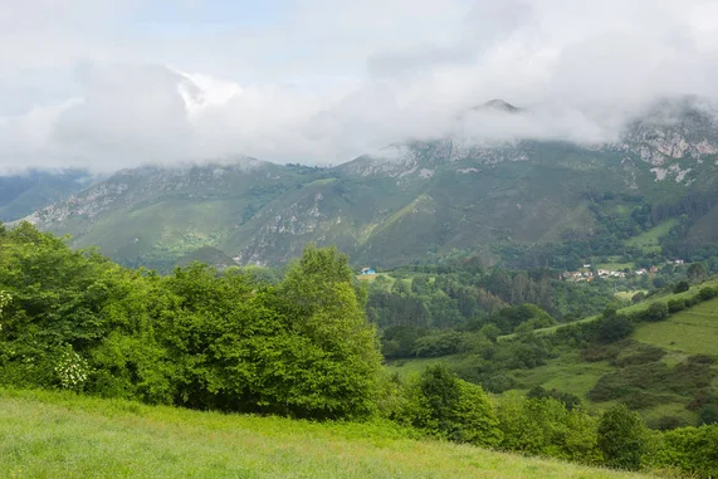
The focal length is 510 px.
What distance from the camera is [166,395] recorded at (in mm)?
35223

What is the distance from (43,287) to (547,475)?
33.2 m

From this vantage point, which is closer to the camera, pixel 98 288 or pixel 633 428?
pixel 98 288

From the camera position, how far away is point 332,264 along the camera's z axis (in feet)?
156

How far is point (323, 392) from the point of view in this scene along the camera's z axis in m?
38.2

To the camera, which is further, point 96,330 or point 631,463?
point 631,463

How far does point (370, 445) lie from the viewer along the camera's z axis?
29964 mm

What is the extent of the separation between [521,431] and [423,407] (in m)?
15.2

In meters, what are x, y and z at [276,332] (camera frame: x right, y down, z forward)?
(-6.42, 7.21, 39.81)

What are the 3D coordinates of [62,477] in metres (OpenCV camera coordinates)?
(-7.61, 6.10, 13.21)

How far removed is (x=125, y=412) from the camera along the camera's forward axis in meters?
29.1

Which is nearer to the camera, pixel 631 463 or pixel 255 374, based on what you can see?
pixel 255 374

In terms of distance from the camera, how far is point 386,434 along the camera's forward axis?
36436 mm

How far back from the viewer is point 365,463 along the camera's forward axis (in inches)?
848

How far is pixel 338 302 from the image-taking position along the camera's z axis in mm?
42579

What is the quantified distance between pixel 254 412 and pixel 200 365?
536 cm

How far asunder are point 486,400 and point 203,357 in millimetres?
34792

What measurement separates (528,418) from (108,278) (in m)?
52.7

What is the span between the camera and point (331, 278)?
4640 centimetres

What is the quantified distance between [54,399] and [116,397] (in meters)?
3.60

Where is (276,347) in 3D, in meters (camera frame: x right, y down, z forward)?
(-6.22, 8.12, 38.55)
